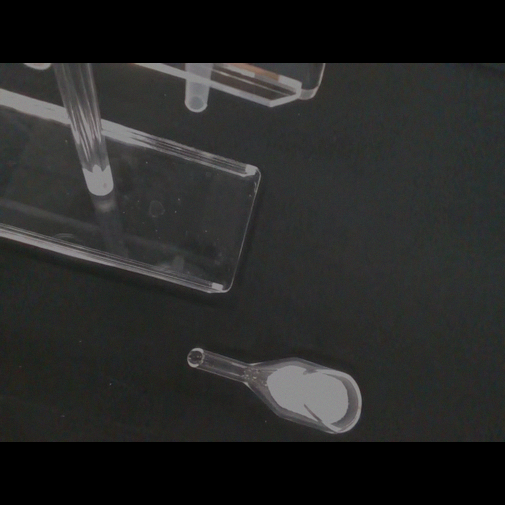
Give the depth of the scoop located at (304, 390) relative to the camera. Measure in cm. 29.1 centimetres
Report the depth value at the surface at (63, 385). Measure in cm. 27.5 centimetres
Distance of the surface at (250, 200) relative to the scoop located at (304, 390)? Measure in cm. 13.3 centimetres
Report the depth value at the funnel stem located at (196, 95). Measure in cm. 21.3 centimetres
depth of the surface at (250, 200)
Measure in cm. 33.8 centimetres
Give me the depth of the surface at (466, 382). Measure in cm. 32.0 centimetres
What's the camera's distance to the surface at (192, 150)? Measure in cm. 34.4 centimetres
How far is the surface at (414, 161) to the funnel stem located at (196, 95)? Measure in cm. 22.2 centimetres
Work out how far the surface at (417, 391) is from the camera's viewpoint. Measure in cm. 31.2 centimetres
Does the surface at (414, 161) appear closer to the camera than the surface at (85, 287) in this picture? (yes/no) No
